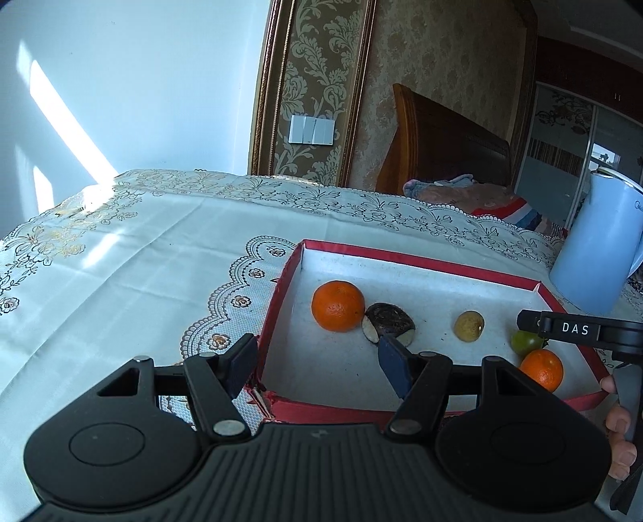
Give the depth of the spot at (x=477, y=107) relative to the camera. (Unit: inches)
63.2 in
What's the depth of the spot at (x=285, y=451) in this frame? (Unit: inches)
2.1 in
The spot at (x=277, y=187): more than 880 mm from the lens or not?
no
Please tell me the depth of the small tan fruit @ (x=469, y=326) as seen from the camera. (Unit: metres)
0.240 m
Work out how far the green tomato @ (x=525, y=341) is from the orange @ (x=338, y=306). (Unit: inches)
7.3 in
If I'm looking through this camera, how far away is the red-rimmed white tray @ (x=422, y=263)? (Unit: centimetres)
31.5 cm
